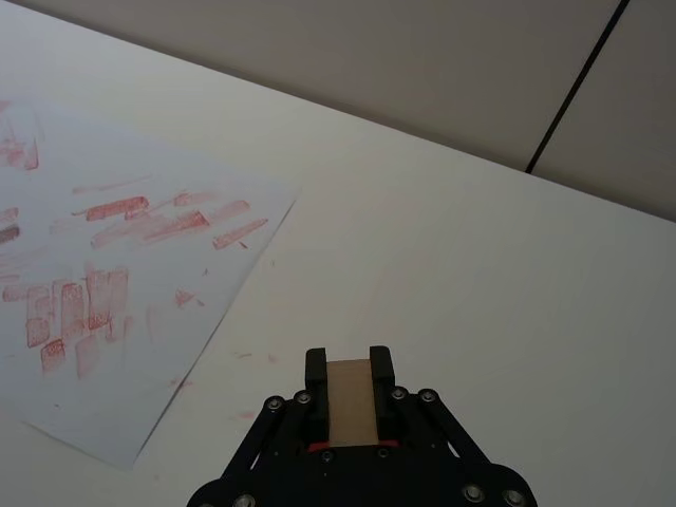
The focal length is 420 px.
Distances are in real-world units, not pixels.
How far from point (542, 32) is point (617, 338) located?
0.191 metres

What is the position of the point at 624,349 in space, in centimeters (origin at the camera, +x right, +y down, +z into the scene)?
(17.0, 5.7, 24.6)

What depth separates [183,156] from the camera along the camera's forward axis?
1.058 ft

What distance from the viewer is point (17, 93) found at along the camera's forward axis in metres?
0.354

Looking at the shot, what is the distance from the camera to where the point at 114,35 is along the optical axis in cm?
43.0

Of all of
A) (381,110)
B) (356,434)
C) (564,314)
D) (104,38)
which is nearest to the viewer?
(356,434)

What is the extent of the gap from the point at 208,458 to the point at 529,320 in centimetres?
20.0

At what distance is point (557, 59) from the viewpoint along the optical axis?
0.842 ft

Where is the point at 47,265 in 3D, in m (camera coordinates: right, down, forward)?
(-0.194, 0.008, 0.274)

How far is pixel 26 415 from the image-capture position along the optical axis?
0.227 meters

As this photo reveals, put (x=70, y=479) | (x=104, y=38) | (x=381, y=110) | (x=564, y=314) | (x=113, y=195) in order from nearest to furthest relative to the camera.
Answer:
(x=70, y=479) → (x=564, y=314) → (x=113, y=195) → (x=381, y=110) → (x=104, y=38)

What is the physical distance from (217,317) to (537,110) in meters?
0.255

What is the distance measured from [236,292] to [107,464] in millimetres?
113

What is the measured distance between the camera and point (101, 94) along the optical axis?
1.173 feet

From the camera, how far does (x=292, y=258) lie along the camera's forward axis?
0.908ft

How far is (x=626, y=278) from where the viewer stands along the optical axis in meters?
0.266

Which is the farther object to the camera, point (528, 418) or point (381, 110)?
point (381, 110)

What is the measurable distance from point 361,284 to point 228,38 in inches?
10.51

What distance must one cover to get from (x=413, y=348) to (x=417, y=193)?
0.116 m

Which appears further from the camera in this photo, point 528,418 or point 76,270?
point 76,270

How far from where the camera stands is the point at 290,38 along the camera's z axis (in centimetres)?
34.4

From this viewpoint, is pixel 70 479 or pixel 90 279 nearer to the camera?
pixel 70 479

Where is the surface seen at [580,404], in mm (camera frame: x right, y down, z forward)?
(135, 84, 231)
